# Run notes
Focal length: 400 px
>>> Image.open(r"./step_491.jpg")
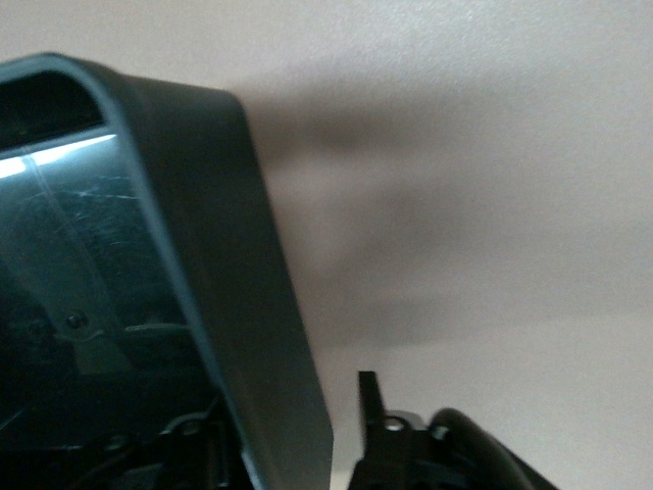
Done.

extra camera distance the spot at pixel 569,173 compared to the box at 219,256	4.3 cm
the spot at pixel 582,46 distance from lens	15.2 cm
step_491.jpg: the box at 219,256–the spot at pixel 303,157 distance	7.9 cm
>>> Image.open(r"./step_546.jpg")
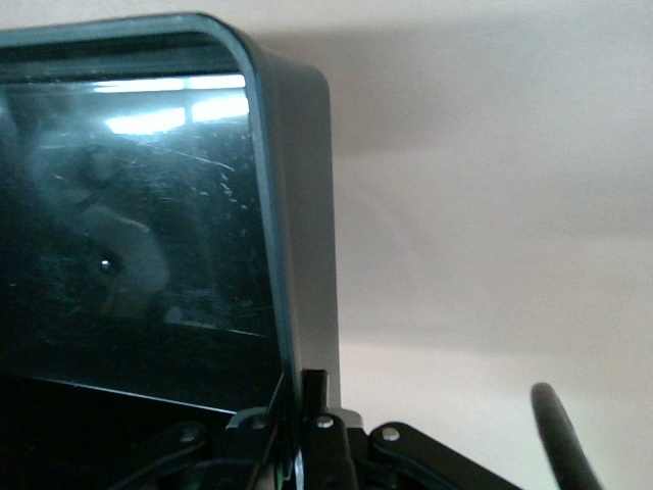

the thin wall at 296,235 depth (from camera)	12.2 cm
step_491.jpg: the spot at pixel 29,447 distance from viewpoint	23.5 cm
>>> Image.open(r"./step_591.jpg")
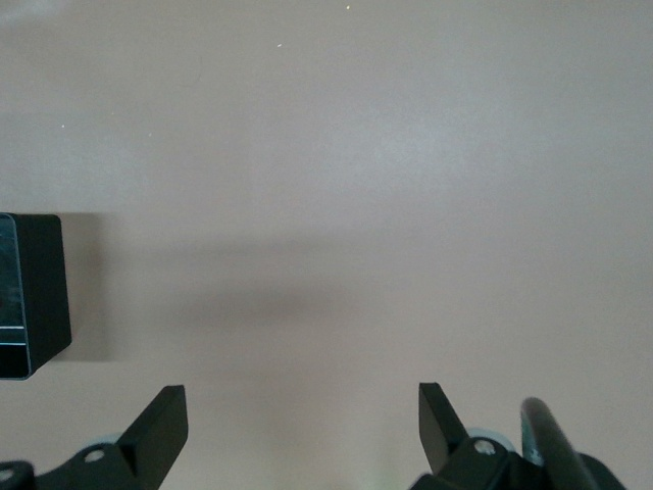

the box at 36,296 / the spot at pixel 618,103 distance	90.0 cm
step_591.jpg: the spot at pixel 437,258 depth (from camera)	62.4 cm
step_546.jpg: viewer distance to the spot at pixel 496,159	26.7 cm
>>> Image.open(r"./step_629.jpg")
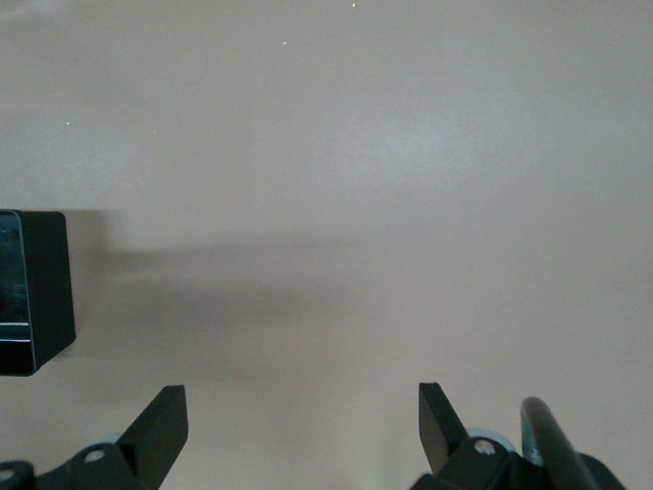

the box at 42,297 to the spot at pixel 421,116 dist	61.9 cm
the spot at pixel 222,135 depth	60.7 cm
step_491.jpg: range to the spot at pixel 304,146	18.5 cm
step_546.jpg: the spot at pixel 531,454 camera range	41.7 cm
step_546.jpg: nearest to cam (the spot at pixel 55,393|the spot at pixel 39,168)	the spot at pixel 39,168
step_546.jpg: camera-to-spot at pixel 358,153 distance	28.1 cm
